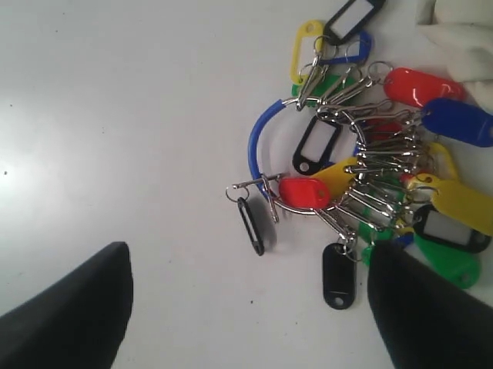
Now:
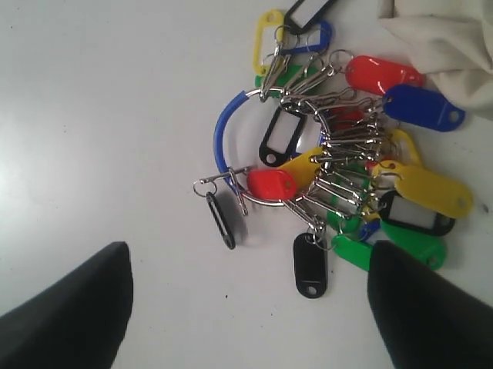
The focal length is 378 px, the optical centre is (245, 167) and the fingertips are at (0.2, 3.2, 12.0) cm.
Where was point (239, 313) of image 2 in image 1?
[263, 319]
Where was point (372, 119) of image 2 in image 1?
[409, 131]
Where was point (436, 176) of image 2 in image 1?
[473, 192]
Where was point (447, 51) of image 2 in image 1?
[485, 61]
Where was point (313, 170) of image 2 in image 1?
[346, 180]
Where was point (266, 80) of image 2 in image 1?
[304, 89]
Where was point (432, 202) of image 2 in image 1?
[468, 218]
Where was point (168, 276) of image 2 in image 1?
[194, 278]
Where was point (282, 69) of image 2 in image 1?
[319, 79]
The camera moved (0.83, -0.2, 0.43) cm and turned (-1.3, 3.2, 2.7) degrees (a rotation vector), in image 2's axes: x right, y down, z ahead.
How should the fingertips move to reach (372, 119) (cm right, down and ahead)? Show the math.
In image 1: (409, 131)
Lens distortion: small
Without the rotation = (409, 131) rotated by (1.3, -3.2, -2.7) degrees = (383, 116)
Shift in x = 383 - 372 = 11 px
Pixels from centre = 383 - 245 = 138 px
Depth = (focal length × move right - pixels from centre × move ahead) / shift = (378 × 0.83 - 138 × 0.43) / 11 = (313.74 - 59.34) / 11 = 254.4 / 11 = 23.1 cm
Right of the camera = (x - centre x) × depth / focal length = (372 - 245) × 23.1 / 378 = 7.8 cm
Down from the camera = (y - centre y) × depth / focal length = (119 - 167) × 23.1 / 378 = -2.9 cm
Offset = (right, down, depth) - fingertips = (7.8, -2.9, 23.1) - (0.2, 3.2, 12.0) = (7.6, -6.1, 11.1) cm
Is that point where the fingertips would close? no
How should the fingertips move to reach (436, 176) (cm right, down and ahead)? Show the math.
In image 1: (473, 192)
Lens distortion: small, but the shift is too small to rely on once the turn is undone
Estimated depth ≈ 22.6 cm
Right of the camera = (x - centre x) × depth / focal length = (436 - 245) × 22.6 / 378 = 11.4 cm
Down from the camera = (y - centre y) × depth / focal length = (176 - 167) × 22.6 / 378 = 0.5 cm
Offset = (right, down, depth) - fingertips = (11.4, 0.5, 22.6) - (0.2, 3.2, 12.0) = (11.2, -2.7, 10.6) cm
Is that point where the fingertips would close? no
